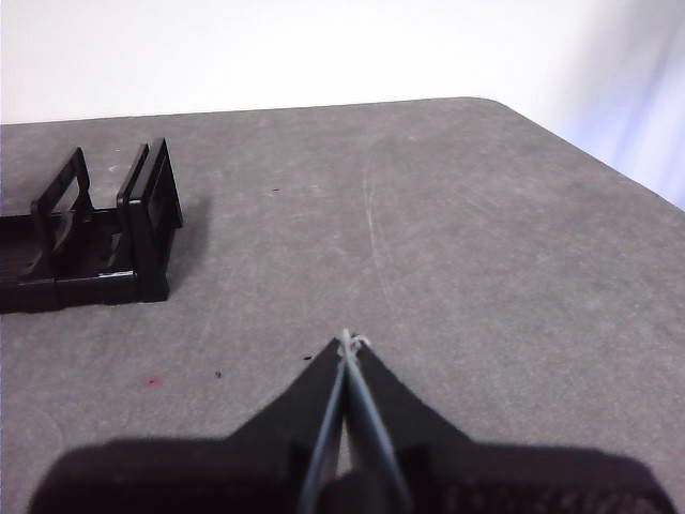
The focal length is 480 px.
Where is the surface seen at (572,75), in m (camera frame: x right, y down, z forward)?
(0.362, -0.295, 0.794)

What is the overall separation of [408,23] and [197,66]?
30.5cm

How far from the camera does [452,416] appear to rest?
0.26 metres

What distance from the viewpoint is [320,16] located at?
0.67 meters

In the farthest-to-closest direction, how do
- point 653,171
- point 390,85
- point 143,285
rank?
1. point 653,171
2. point 390,85
3. point 143,285

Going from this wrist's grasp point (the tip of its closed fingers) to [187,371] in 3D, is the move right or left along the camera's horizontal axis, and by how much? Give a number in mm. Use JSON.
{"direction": "left", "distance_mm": 95}

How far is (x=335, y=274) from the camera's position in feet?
1.20

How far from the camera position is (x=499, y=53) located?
74.6cm

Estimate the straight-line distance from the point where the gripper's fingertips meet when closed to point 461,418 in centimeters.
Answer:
14.9

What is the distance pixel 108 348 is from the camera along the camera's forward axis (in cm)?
29.8

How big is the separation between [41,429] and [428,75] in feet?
2.21

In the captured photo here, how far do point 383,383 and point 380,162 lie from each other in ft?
1.55

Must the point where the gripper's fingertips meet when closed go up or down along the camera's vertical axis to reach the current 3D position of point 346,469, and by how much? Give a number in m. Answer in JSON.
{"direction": "down", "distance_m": 0.075}

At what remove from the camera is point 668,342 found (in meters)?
0.31

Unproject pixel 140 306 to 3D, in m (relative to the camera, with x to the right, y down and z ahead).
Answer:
(-0.144, 0.035, 0.332)

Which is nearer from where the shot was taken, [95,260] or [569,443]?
[569,443]

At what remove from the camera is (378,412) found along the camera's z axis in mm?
89

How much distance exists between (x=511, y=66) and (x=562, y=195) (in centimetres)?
36.9

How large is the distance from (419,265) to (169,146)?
0.38 m

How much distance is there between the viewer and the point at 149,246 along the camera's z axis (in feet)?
1.04

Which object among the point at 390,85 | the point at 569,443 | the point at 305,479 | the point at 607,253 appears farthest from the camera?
the point at 390,85

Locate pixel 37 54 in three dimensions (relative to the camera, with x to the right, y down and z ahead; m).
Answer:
(-0.407, -0.262, 0.628)

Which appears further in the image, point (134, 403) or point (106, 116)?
point (106, 116)

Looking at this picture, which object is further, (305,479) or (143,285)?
(143,285)

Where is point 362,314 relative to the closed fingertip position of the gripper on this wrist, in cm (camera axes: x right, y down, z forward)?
(0.8, 1.4, 19.4)

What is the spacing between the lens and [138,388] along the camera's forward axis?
10.73 inches

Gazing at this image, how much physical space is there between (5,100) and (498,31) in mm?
702
